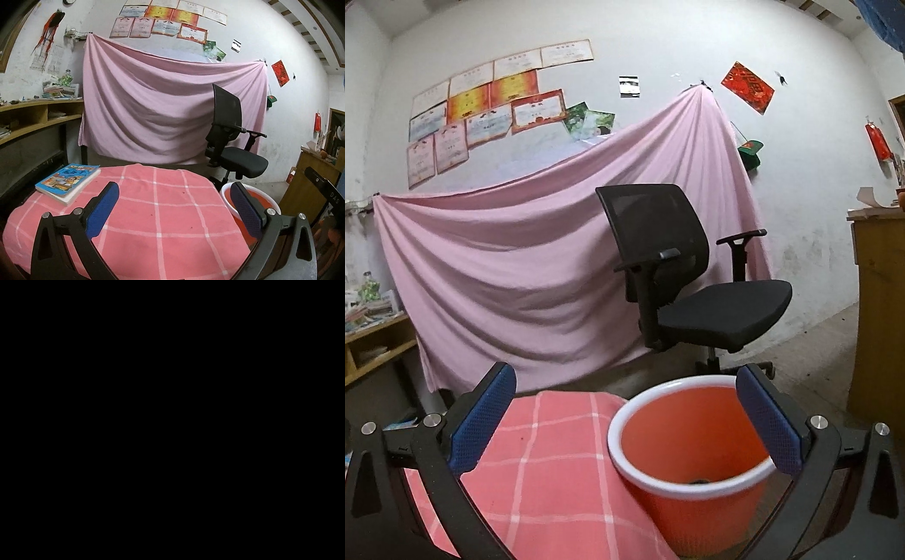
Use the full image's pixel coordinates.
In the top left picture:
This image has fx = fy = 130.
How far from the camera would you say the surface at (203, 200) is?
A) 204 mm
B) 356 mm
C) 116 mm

B

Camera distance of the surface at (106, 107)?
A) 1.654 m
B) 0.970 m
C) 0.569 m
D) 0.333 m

B

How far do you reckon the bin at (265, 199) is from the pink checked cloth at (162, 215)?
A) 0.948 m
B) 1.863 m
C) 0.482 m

C

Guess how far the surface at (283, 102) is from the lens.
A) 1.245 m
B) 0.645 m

A

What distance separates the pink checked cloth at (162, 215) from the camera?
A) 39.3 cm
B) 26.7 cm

B

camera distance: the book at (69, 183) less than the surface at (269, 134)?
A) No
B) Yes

B

